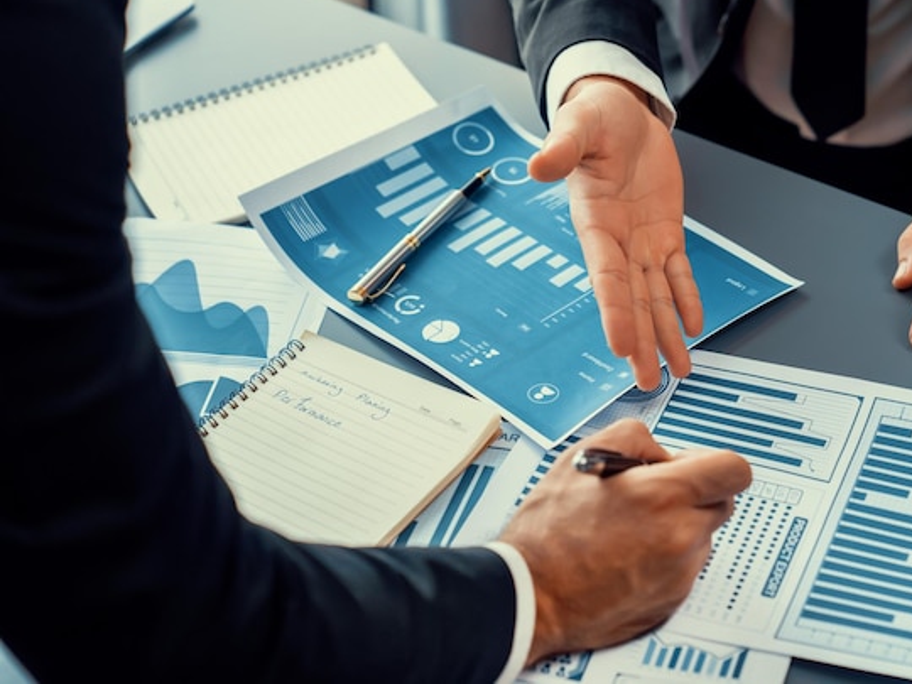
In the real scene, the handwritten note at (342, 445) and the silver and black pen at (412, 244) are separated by 6 in, point to point.
